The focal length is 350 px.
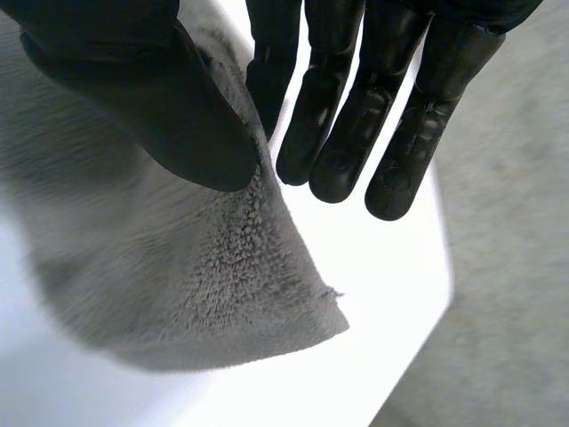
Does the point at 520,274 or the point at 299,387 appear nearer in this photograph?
the point at 299,387

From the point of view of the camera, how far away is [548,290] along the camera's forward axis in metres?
0.585

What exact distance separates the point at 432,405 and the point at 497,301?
0.327 m

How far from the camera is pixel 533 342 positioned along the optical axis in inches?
24.50

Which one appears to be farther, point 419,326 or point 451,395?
point 451,395

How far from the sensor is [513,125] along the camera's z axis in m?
0.553

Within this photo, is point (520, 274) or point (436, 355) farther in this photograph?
point (436, 355)

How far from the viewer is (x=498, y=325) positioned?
2.149 ft

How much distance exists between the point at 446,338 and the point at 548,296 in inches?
8.59

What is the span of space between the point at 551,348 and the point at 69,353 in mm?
737

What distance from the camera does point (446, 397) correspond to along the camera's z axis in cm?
77.0

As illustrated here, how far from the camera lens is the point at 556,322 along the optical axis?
23.25 inches

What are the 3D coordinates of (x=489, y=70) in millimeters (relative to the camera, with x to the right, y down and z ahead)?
(331, -223, 552)

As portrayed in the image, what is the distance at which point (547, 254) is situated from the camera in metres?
0.572

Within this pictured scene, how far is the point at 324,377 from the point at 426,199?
1.233ft

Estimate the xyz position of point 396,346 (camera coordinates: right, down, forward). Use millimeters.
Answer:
(162, 193, 494)

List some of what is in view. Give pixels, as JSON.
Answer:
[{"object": "towel", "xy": [204, 294]}]

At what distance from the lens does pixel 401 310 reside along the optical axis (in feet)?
1.678
